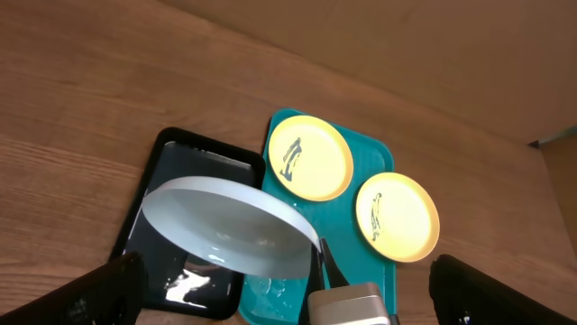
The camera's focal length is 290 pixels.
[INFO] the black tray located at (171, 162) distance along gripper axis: 374 mm
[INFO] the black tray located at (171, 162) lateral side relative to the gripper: left
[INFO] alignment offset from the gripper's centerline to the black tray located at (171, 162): left: 200 mm, then down: 145 mm
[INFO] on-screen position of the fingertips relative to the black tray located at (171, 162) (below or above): below
